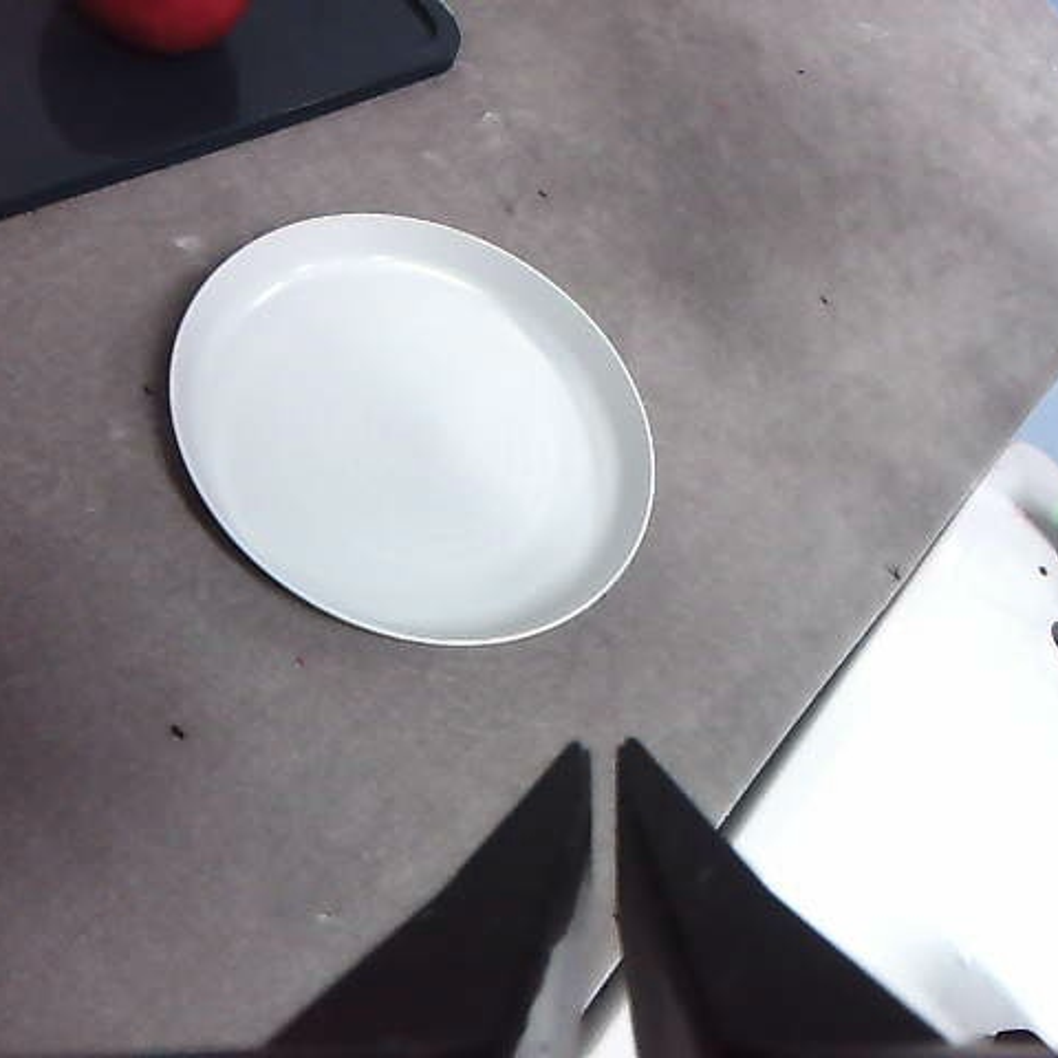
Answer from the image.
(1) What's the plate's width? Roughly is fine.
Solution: around 188 mm
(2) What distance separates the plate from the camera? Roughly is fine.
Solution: around 394 mm
